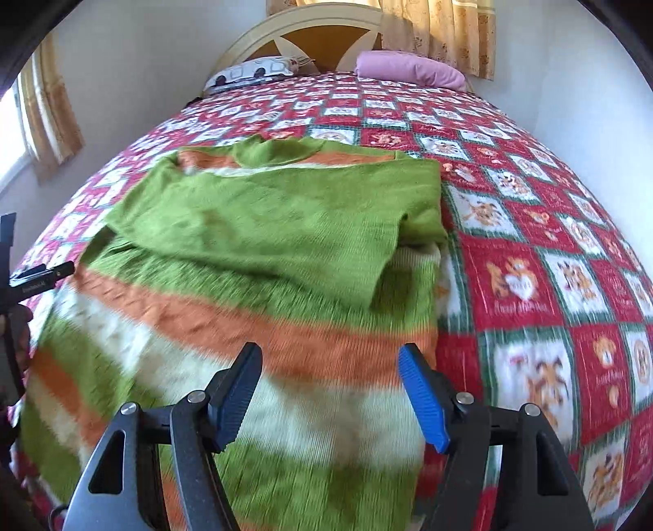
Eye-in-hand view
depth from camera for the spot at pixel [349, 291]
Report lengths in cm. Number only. 14.5
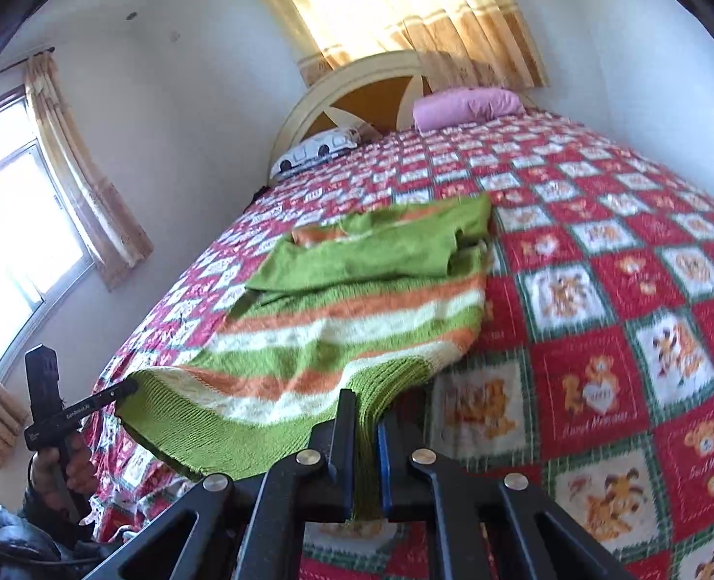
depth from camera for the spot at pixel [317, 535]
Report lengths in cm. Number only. 16.3
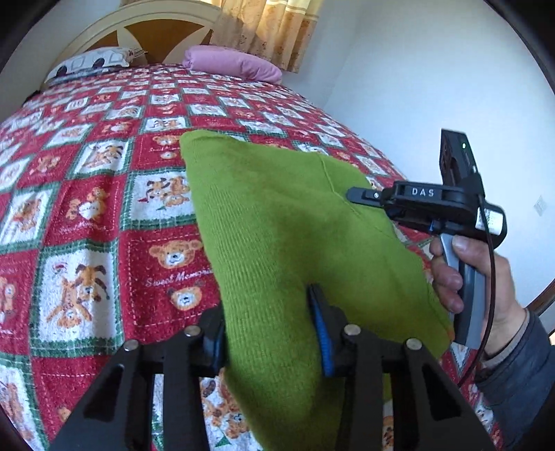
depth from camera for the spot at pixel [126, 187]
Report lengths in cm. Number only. 18.0
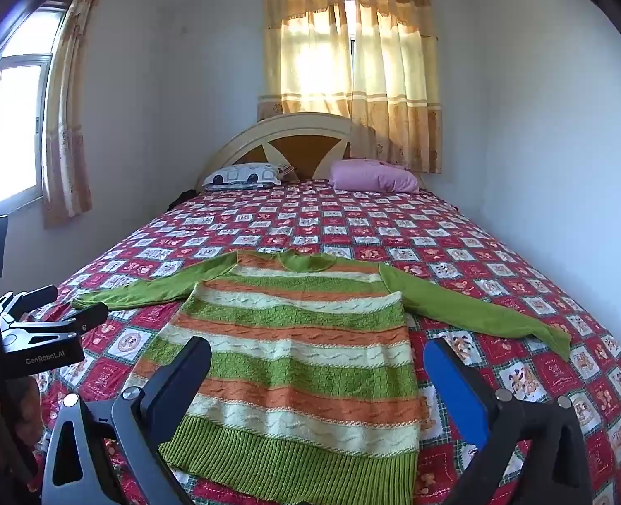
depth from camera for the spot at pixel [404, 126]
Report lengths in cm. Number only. 169.0
